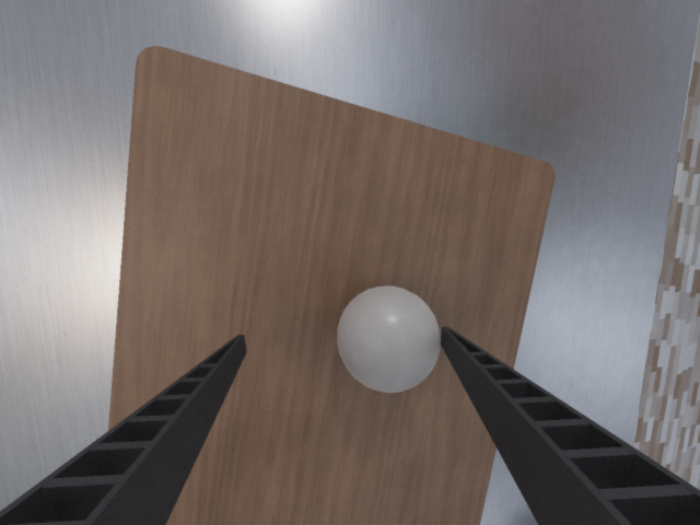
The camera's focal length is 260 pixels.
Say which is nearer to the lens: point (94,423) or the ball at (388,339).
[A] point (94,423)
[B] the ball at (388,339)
B
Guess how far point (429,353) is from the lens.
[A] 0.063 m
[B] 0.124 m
B
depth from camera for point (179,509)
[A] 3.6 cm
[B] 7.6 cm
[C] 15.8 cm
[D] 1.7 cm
C
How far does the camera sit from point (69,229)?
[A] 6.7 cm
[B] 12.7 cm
B
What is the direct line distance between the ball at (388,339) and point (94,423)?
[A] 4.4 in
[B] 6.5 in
B
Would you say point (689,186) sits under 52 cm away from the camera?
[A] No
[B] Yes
A
